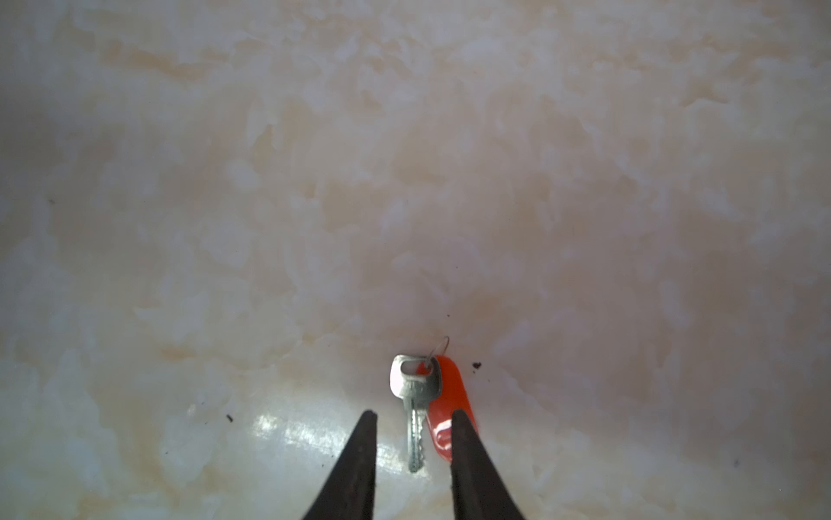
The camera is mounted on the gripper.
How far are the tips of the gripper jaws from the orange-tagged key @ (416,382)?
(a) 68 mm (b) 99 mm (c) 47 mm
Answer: c
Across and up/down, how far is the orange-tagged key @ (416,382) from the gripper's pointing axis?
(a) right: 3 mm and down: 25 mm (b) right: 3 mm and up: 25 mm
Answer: a
